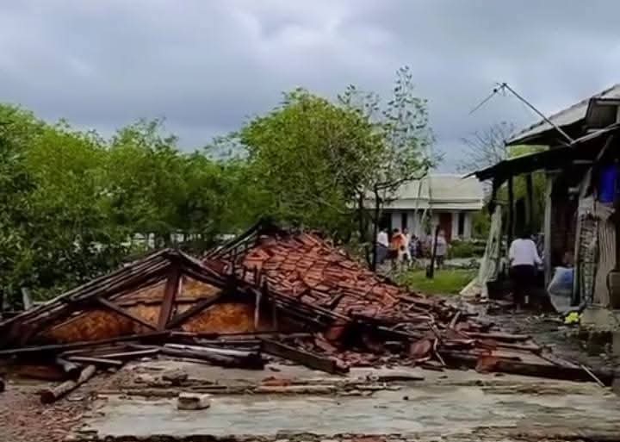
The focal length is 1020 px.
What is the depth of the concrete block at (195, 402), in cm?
906.2
